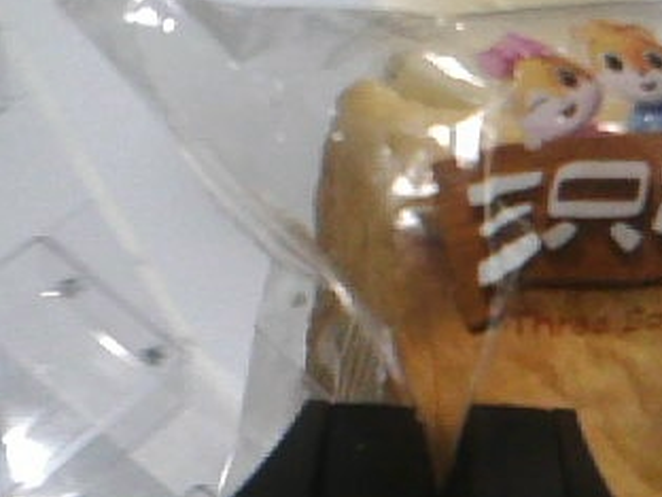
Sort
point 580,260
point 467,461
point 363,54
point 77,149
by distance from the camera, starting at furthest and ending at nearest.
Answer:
point 77,149 > point 363,54 > point 580,260 > point 467,461

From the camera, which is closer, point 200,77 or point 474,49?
point 474,49

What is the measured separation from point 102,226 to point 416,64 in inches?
17.68

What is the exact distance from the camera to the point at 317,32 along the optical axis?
0.516ft

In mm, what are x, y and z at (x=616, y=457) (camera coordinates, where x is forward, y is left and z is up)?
(132, -37, -27)

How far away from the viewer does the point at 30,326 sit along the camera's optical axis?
52.6 centimetres

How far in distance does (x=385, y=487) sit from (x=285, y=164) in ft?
0.197

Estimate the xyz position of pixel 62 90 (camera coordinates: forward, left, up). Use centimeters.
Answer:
(62.6, 15.4, 9.2)

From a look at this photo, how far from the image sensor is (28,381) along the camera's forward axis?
1.661 ft

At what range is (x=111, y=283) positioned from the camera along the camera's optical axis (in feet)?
1.786

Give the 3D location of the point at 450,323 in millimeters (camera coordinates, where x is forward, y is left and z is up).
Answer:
(121, -14, -9)

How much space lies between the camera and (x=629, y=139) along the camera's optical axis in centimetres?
12.6

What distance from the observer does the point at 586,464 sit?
0.334 ft

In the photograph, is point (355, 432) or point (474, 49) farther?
point (474, 49)

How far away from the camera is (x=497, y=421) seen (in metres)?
0.111

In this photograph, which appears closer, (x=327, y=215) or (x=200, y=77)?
(x=327, y=215)

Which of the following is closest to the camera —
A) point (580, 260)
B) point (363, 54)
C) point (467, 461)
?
point (467, 461)

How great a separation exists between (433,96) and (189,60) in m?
0.048

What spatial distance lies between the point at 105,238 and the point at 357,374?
45.0 centimetres

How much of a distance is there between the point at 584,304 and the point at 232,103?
0.063m

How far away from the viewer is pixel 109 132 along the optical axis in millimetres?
608

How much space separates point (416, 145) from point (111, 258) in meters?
0.446

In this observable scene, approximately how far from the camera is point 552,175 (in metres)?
0.123
